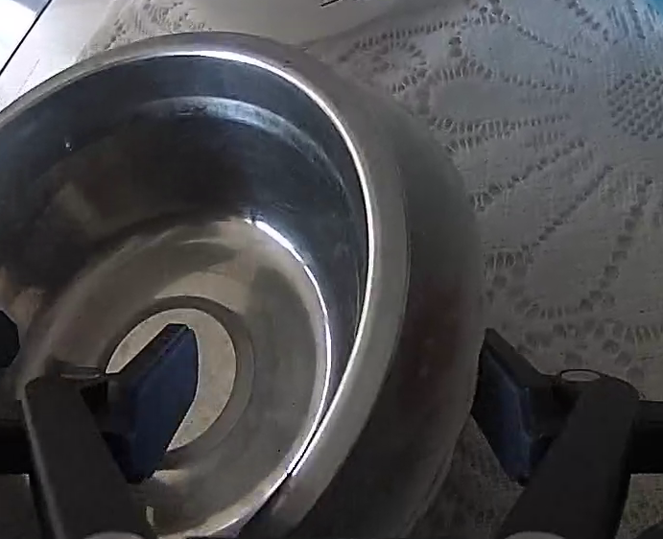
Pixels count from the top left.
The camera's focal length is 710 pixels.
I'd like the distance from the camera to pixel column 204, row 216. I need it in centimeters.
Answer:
18.3 cm.
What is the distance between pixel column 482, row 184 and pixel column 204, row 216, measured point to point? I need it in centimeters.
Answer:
8.5 cm.
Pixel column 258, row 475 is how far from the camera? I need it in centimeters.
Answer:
15.6 cm.
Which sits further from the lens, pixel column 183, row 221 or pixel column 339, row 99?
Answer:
Pixel column 183, row 221.
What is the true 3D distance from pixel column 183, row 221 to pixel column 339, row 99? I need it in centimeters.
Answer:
6.4 cm.
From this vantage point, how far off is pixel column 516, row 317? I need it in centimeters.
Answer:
19.0 cm.
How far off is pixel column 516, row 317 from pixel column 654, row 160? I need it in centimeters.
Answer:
6.4 cm.
